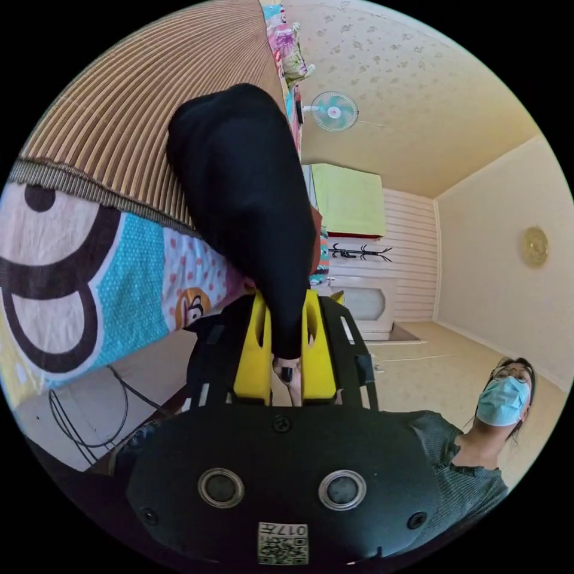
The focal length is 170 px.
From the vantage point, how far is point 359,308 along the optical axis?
7.493ft

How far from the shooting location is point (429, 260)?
207.2cm

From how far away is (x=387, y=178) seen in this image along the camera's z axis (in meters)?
1.758

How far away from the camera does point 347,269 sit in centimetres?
220.6

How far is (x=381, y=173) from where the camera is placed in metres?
1.690

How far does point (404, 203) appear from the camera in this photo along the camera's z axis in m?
2.004

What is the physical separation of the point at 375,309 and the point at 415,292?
2.442ft

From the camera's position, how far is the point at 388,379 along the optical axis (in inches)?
38.47

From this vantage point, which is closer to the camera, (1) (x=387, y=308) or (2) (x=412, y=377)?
(2) (x=412, y=377)

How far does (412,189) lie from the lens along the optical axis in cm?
184.0

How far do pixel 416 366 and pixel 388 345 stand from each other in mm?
429

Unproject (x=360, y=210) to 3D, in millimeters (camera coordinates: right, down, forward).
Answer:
(862, -1015, 1810)

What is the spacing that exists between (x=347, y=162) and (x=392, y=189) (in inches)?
36.69

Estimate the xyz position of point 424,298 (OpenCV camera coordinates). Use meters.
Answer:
(2.129, 0.083, 2.167)

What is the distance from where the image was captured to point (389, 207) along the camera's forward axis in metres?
2.040

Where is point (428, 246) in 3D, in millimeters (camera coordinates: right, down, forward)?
(2156, -738, 2042)

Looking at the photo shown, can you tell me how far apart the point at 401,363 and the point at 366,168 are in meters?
2.224

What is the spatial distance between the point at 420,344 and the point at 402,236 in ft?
5.088

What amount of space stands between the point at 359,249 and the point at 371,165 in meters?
1.126
